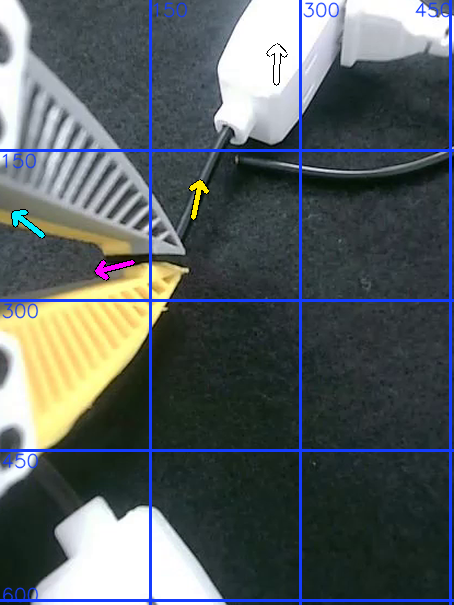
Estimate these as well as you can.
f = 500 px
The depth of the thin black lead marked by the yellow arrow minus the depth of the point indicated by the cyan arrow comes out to 1.9 in.
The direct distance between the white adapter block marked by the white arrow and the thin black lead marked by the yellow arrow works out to 1.6 in.
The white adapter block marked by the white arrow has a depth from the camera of 5.0 in.
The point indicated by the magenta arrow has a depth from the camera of 5.4 in.
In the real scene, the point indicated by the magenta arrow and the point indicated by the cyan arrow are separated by 1.9 in, point to point.
